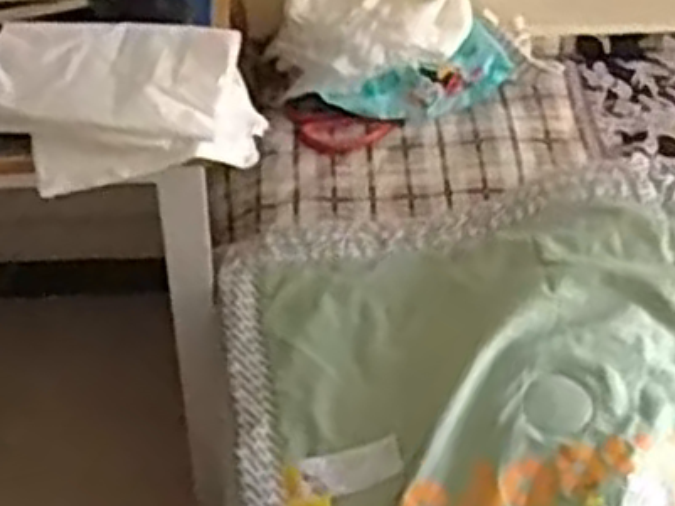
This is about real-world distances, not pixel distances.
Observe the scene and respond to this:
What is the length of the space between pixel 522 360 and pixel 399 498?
6.08 inches

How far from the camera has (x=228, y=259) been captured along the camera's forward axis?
1.065m

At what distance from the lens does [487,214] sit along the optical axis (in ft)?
3.439

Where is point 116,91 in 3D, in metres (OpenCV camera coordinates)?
(-0.169, -0.124, 0.858)

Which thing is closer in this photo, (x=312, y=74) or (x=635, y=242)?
(x=635, y=242)

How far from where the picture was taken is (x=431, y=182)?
116.3cm

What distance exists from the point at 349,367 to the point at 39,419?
2.951 ft

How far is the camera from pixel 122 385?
1.741m

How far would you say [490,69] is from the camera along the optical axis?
1.215 metres

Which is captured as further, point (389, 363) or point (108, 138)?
point (389, 363)

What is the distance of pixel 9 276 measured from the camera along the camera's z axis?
5.542 feet

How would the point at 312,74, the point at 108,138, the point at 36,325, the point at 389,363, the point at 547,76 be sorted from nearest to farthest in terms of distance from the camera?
the point at 108,138, the point at 389,363, the point at 312,74, the point at 547,76, the point at 36,325

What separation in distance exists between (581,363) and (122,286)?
3.171ft

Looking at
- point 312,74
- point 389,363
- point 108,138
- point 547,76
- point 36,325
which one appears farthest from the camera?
point 36,325

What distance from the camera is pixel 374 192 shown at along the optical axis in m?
1.150

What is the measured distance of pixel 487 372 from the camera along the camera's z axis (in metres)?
0.908

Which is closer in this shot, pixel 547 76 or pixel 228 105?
pixel 228 105

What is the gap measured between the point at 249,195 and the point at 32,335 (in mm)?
696

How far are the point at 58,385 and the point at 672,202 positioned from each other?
1.043 metres

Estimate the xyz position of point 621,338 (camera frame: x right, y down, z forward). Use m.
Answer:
(0.239, 0.072, 0.936)

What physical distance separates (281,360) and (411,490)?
0.179 m

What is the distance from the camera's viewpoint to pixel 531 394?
89.5 cm

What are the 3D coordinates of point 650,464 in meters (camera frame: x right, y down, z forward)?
(0.239, 0.162, 0.853)
